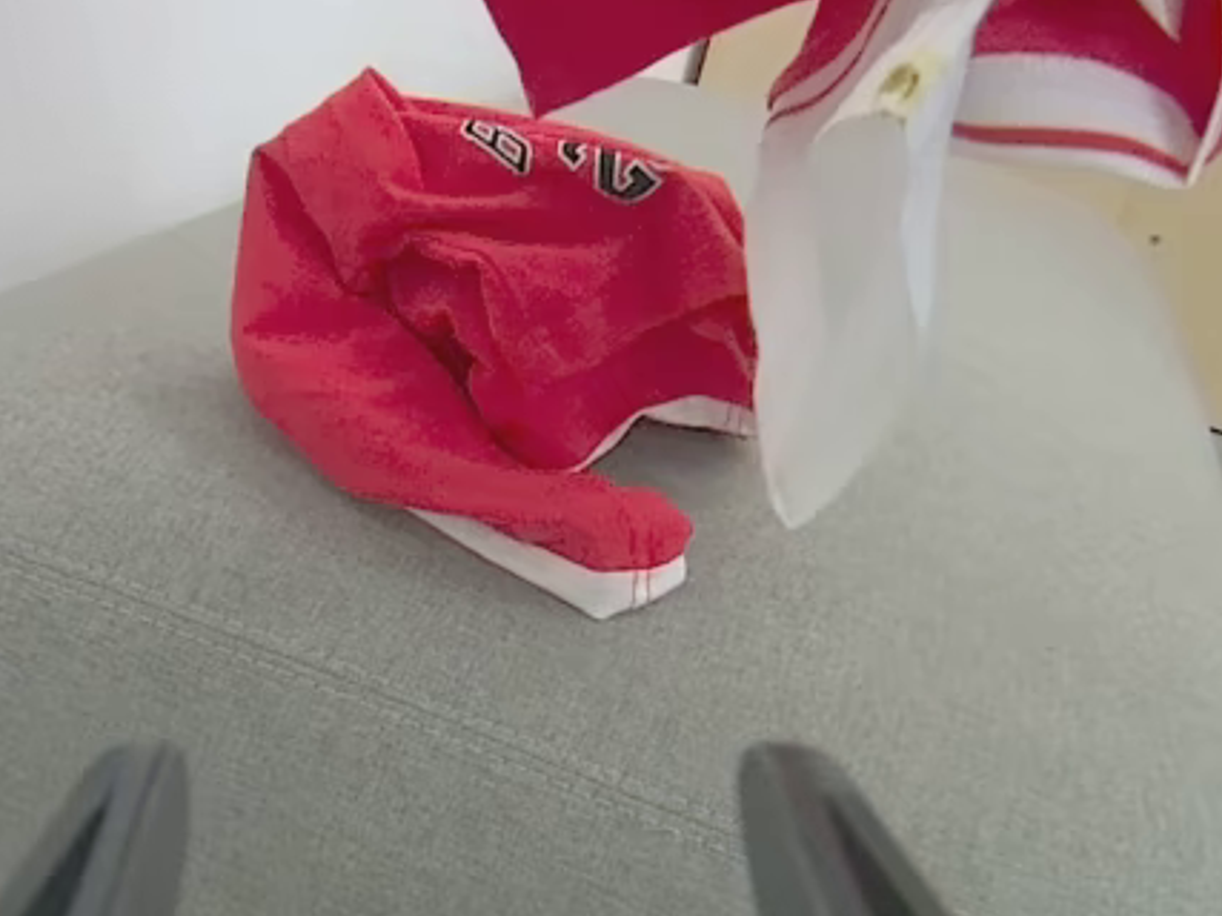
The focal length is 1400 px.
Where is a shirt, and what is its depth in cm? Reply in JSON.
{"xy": [465, 279], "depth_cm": 40.9}
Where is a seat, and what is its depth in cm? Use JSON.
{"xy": [525, 828], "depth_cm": 38.3}
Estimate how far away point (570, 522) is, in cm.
40.0
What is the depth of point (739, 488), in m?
0.469
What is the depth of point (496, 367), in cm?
41.9
